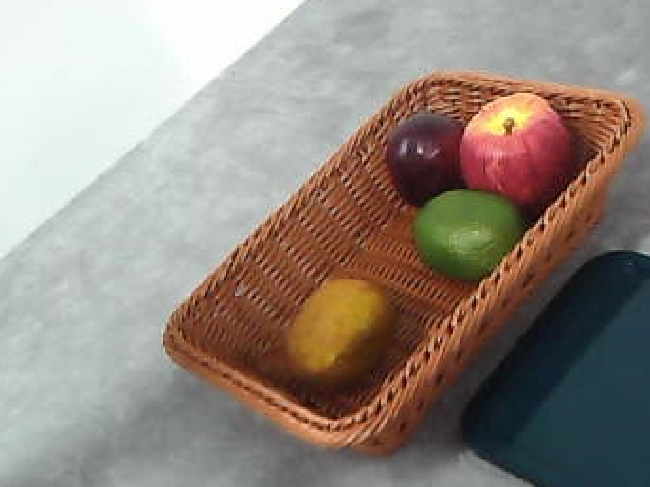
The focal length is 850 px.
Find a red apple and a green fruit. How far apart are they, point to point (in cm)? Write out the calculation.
Red apple: at (516, 152), depth ≈ 50.9 cm
Green fruit: at (465, 230), depth ≈ 50.0 cm
Gap across the image ≈ 5.7 cm
Depth gap = 50.9 - 50.0 = 0.9 cm
Distance = sqrt(gap across the image^2 + depth gap^2) = sqrt(5.7^2 + 0.9^2) = 5.8 cm
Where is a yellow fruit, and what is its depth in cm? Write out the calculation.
Position in the image: (338, 334)
Edge pixels: (310, 381), (371, 285)
Size in the image = sqrt((371 - 310)^2 + (381 - 285)^2) = 114 px
Actual size ≈ 6.9 cm
Depth = focal length * actual size / size in the image = 850 * 6.9 / 114 = 51.4 cm
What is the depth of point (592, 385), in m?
0.467
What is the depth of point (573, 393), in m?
0.468
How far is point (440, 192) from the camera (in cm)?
56.0
